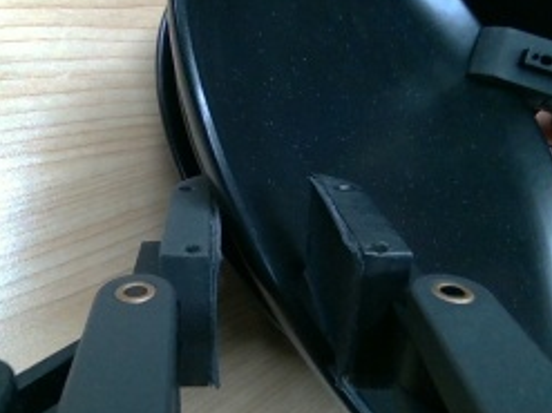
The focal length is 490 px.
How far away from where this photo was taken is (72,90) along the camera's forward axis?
0.526 feet

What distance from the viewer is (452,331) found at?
6.7 centimetres

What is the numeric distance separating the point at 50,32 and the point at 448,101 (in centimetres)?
16.9

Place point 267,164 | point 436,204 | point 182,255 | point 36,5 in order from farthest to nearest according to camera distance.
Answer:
1. point 436,204
2. point 36,5
3. point 267,164
4. point 182,255

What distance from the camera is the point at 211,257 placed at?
79 millimetres

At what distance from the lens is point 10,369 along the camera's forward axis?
0.190ft

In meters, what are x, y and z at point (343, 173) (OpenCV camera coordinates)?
(0.023, -0.012, 0.173)

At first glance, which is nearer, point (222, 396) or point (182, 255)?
point (182, 255)

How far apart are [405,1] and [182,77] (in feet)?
0.531

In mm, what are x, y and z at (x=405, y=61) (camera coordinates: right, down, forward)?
(56, -63, 216)

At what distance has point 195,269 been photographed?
3.04 inches

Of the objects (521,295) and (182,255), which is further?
(521,295)

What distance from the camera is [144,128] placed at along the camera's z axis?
173 mm

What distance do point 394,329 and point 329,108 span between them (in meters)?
0.112

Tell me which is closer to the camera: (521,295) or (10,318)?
(10,318)

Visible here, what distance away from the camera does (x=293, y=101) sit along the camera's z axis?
16.6 cm

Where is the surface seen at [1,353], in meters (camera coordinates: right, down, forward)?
(-0.069, 0.037, 0.115)

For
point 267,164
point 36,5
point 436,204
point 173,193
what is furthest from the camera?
point 436,204

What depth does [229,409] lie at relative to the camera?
5.83 inches

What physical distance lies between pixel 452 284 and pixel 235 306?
3.89 inches

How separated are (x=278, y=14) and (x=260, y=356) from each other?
0.118 metres

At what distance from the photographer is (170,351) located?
6.0 cm
